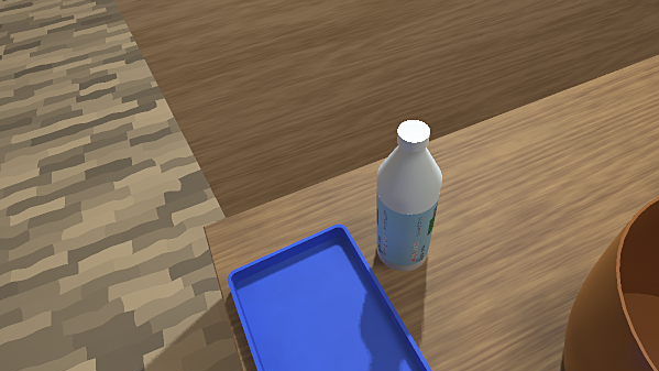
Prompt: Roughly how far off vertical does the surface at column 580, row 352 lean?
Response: Approximately 6°.

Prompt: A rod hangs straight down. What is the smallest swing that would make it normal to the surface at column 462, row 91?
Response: Approximately 90°.

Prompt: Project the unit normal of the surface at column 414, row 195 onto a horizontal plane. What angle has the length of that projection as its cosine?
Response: Approximately 26°.

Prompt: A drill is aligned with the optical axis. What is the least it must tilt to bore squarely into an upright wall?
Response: Approximately 51°.

